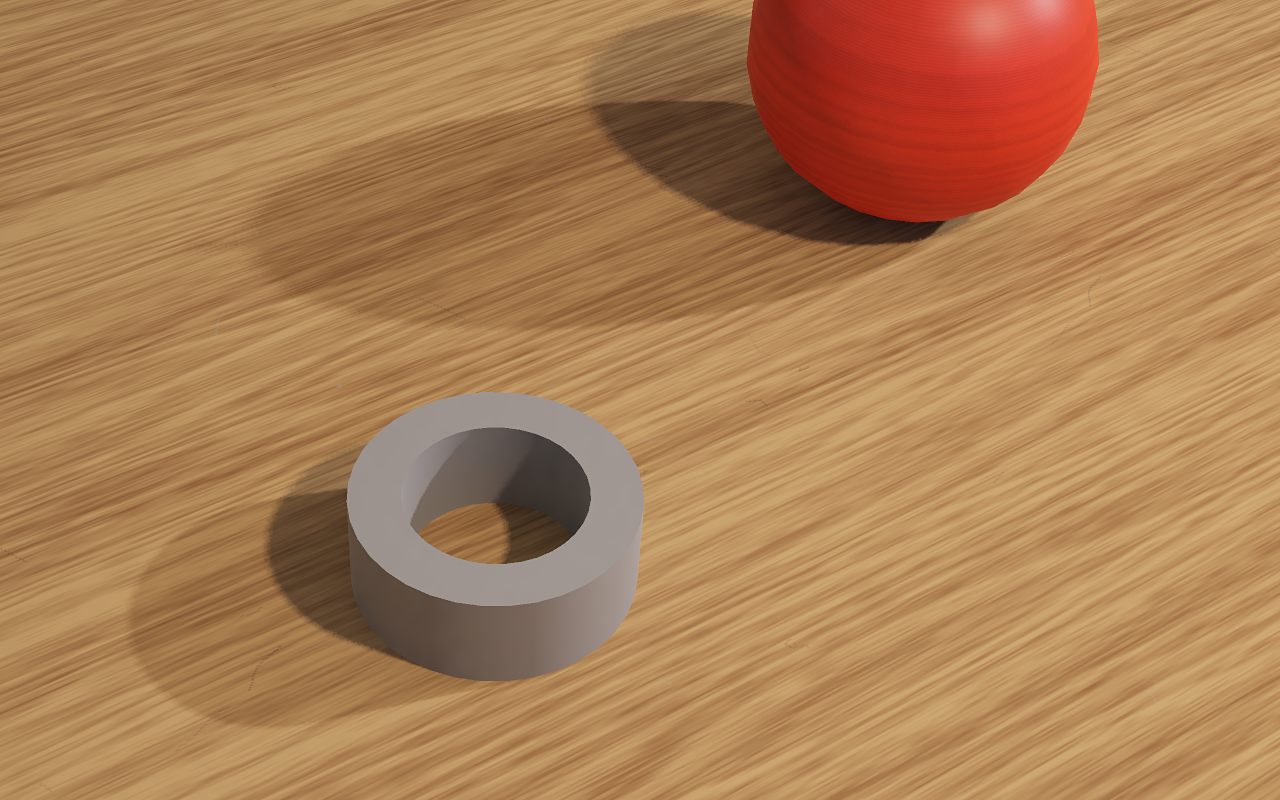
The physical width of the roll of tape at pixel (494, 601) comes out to 4.8 centimeters.
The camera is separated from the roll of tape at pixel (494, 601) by 32.4 centimeters.
